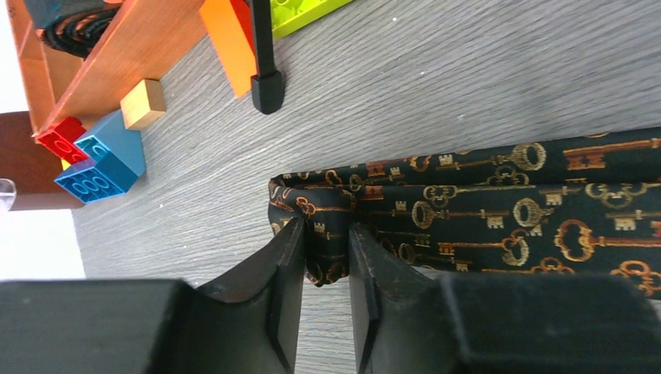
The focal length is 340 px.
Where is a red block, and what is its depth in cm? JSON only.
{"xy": [58, 138], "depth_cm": 27.8}
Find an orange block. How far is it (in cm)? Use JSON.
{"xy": [232, 29], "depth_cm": 17.4}
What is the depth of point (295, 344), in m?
0.121
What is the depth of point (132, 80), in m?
0.252
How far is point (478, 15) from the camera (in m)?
0.117
